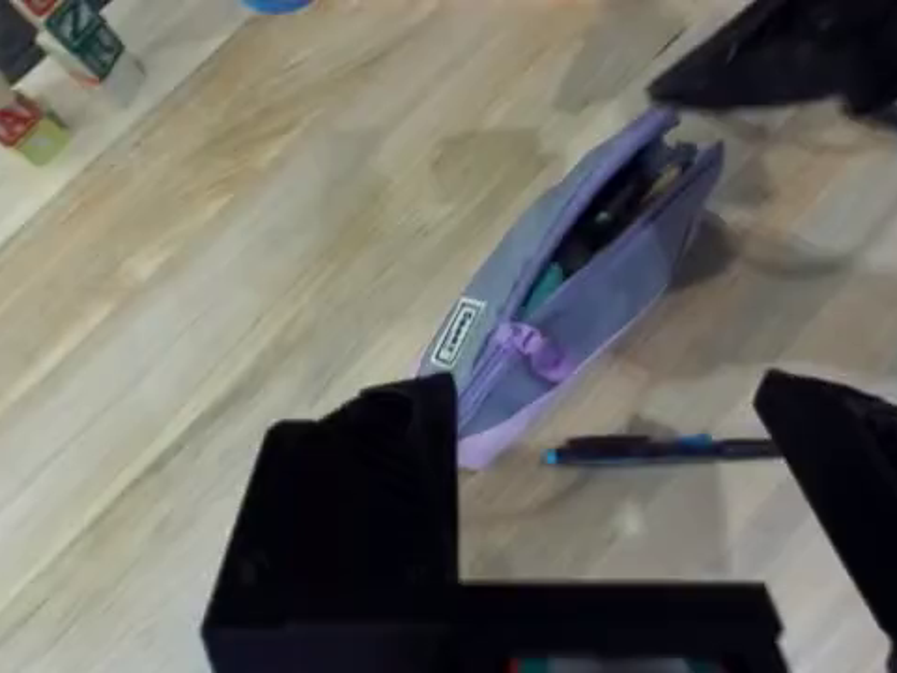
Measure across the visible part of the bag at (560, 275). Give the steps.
True size ≈ 8.2 cm
Edges: (513, 226), (619, 335)
Apparent size = √((619 - 513)² + (335 - 226)²) = 152 px
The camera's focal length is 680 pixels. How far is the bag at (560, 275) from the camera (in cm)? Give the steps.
Distance = focal length · true size / apparent size = 680 · 8.2 / 152 = 36.7 cm
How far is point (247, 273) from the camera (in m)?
0.43
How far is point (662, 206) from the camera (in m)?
0.35
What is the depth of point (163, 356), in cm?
42.4
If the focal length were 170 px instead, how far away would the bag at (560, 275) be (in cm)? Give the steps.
Distance = focal length · true size / apparent size = 170 · 8.2 / 152 = 9.2 cm
